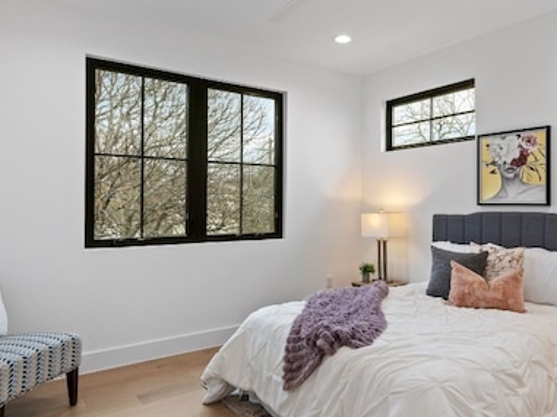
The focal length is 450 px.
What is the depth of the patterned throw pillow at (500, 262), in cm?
325.0
